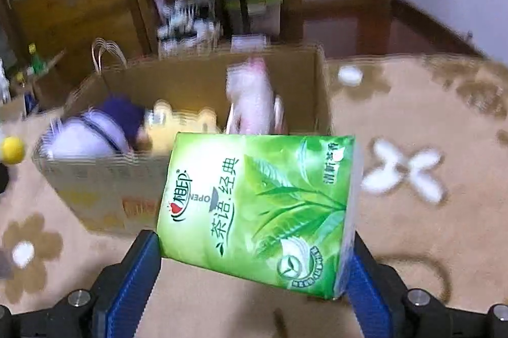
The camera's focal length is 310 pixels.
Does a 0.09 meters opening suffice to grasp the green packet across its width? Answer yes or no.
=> Yes.
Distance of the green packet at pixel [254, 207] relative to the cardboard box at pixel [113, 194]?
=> 0.171 meters.
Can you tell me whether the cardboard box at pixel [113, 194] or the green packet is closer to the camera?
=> The green packet.
